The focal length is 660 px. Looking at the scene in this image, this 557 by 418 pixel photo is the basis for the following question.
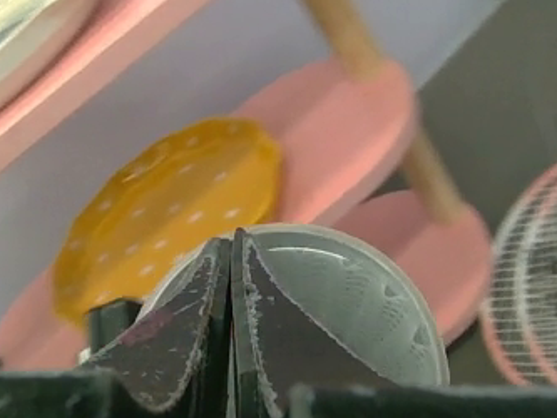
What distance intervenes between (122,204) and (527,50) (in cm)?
45.9

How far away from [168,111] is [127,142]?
0.054 metres

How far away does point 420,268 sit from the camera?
21.35 inches

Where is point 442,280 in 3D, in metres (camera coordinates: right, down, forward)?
(0.128, 0.055, 0.524)

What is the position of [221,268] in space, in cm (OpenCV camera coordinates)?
(-1.1, 1.1, 12.3)

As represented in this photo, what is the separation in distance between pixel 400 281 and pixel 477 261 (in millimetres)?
374

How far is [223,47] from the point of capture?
0.693 m

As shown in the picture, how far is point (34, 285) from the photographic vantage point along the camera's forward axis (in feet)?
1.658

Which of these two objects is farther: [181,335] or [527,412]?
[181,335]

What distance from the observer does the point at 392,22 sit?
804 mm

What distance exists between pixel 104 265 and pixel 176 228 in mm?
57

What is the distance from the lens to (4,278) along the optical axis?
2.151ft

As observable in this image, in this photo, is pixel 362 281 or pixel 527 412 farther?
pixel 362 281

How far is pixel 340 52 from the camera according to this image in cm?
46.2

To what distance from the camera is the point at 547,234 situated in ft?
1.736

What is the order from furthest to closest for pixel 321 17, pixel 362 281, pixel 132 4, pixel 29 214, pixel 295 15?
1. pixel 295 15
2. pixel 29 214
3. pixel 321 17
4. pixel 132 4
5. pixel 362 281

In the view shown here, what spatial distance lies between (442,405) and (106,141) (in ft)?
2.156

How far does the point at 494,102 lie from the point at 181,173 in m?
0.354

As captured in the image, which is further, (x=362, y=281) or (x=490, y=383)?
(x=490, y=383)

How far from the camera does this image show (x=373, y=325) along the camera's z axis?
17.2 centimetres

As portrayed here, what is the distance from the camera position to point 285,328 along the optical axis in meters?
0.096

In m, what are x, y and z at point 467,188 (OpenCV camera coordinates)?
(0.172, -0.020, 0.607)

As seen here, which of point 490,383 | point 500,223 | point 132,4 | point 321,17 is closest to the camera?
point 132,4
